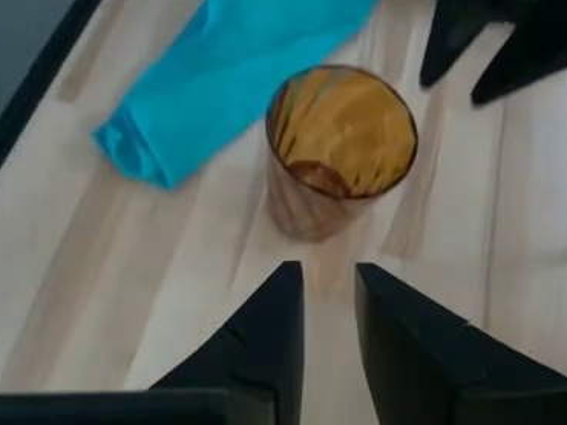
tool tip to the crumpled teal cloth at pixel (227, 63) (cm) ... 33.5
